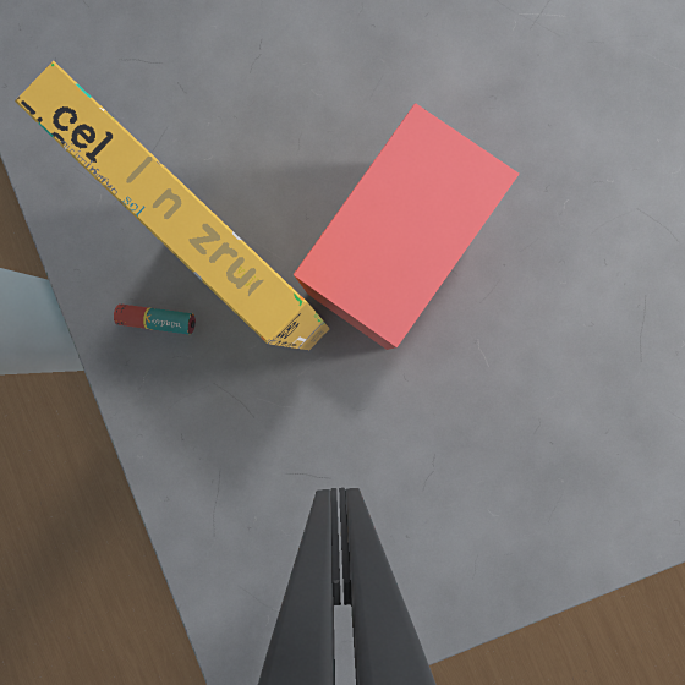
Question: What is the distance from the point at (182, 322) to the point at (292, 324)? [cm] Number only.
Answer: 16

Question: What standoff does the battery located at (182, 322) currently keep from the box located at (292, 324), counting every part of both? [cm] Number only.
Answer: 4

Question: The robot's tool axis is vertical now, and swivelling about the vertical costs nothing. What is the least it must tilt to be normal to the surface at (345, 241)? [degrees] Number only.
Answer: 0

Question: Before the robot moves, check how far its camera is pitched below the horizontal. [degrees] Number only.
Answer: 88

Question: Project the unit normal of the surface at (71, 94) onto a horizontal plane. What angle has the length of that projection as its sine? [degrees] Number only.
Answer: 0

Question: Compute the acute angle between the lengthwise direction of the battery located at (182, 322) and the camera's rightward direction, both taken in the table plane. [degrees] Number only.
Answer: 8

